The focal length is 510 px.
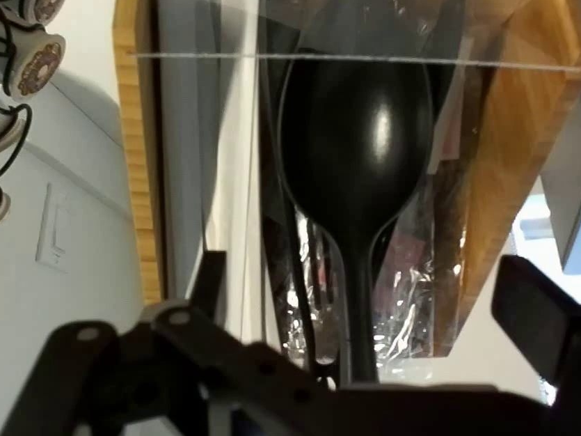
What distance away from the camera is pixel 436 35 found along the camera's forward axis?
0.198m

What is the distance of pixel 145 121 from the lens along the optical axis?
189mm

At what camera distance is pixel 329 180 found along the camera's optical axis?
0.215 meters

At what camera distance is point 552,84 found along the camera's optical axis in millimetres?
200

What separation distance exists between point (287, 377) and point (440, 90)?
0.159 meters

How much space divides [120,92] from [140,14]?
0.089 feet

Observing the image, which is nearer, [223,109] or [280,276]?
[223,109]

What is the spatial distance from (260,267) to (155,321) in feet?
0.471

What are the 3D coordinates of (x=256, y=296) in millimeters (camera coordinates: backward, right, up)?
(-262, -18, -40)

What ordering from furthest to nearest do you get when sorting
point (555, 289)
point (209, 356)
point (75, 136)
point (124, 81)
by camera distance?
point (75, 136) > point (124, 81) > point (555, 289) > point (209, 356)

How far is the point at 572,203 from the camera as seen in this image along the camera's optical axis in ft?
1.106

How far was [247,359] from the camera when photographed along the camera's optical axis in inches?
3.67

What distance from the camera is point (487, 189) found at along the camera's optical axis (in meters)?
0.255

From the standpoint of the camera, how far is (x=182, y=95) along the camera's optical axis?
213 mm

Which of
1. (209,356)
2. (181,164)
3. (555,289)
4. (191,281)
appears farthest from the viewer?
(191,281)

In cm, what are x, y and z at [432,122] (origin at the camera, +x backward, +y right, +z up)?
(-21.1, 5.7, 3.9)

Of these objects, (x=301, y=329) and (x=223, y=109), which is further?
(x=301, y=329)

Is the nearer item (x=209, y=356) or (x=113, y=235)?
(x=209, y=356)

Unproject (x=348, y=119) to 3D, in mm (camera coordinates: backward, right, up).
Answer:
(-209, 23, 40)

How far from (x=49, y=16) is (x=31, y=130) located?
1.256ft

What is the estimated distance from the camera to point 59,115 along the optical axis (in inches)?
28.93

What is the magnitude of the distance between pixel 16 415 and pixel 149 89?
139mm

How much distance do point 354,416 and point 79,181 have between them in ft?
2.523
